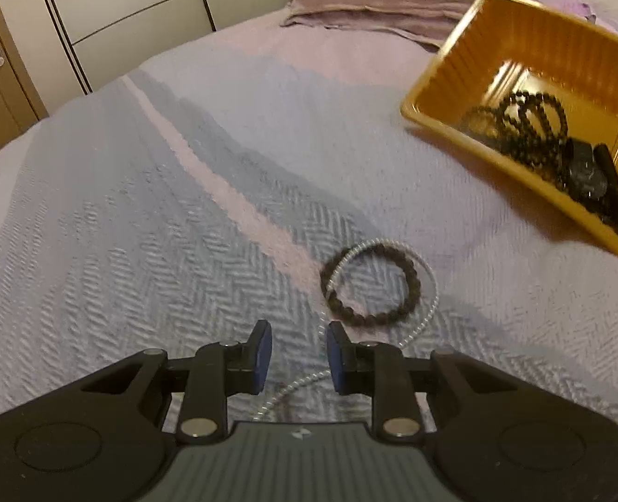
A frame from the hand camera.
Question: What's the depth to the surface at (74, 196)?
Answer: Maybe 38.2 centimeters.

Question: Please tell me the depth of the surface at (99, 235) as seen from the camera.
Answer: 29.5 centimeters from the camera.

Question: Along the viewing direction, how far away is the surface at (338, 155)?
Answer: Somewhere near 30.5 centimeters.

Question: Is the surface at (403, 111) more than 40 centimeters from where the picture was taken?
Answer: nope

